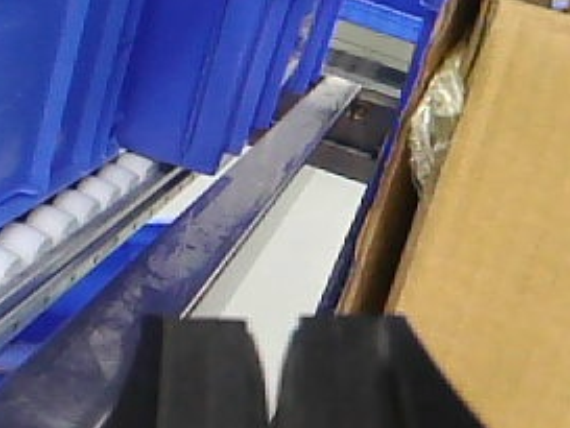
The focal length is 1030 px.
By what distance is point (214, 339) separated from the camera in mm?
108

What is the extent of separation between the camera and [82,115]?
1.950 ft

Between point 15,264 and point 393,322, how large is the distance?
42.8cm

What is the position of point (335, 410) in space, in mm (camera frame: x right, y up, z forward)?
(5, -18, 98)

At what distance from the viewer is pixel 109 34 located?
1.941 feet

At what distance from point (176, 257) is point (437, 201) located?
18.3 cm

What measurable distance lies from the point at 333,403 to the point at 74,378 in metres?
0.289

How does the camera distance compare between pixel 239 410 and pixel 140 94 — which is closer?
pixel 239 410

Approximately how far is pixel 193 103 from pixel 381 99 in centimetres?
43.6

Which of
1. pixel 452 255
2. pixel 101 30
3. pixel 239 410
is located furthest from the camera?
pixel 101 30

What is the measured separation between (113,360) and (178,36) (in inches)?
12.76

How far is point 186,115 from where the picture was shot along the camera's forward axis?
2.277 feet

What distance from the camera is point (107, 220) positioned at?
62.9 cm

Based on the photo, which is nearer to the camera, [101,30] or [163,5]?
[101,30]

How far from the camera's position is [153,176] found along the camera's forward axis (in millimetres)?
715

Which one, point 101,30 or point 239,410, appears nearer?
point 239,410

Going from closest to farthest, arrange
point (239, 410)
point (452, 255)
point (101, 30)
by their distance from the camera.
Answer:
point (239, 410) → point (452, 255) → point (101, 30)

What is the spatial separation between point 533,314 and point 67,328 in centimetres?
17.4

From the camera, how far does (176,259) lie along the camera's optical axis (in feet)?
1.646

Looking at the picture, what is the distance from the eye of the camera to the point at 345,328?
11.0 cm

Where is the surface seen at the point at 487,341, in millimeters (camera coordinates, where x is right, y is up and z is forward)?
(68, -42, 358)

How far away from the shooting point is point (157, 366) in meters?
0.103

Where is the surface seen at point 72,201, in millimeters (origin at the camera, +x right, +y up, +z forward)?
(-122, 7, 597)
